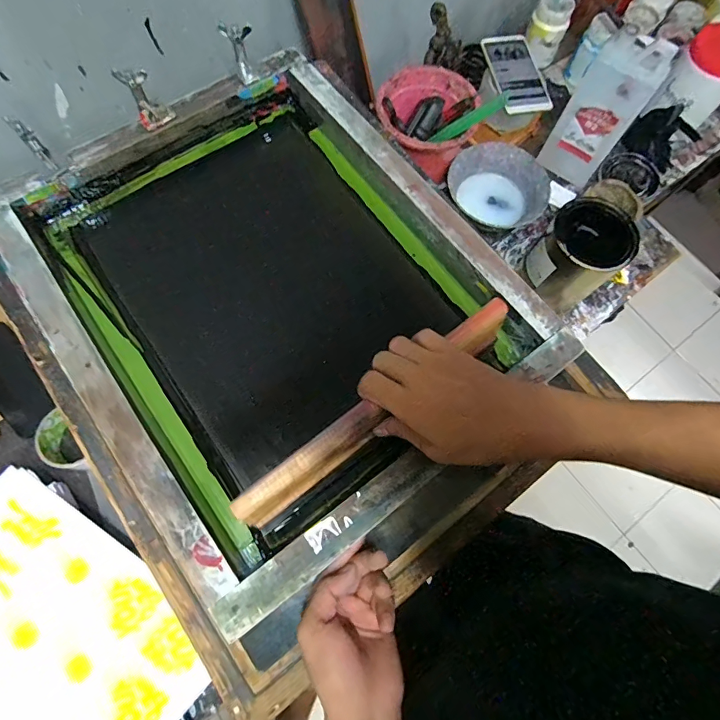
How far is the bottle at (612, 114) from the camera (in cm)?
65.5
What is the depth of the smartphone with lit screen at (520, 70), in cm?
67.6
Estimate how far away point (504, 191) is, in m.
0.66
